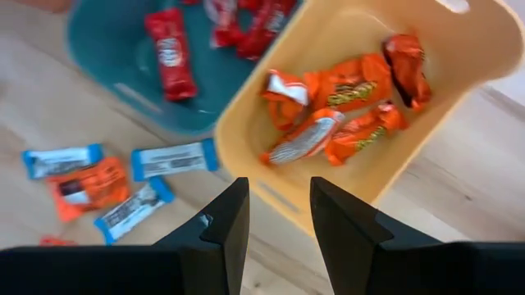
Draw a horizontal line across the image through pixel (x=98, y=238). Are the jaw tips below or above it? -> Above
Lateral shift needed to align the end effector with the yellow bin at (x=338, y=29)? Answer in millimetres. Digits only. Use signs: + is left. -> -63
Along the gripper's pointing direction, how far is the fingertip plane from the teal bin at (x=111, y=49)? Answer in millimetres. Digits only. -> 162
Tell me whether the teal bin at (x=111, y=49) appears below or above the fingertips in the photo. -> Above
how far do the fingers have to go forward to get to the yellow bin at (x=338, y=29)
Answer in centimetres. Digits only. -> 18.0
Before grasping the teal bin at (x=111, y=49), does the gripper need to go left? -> Yes
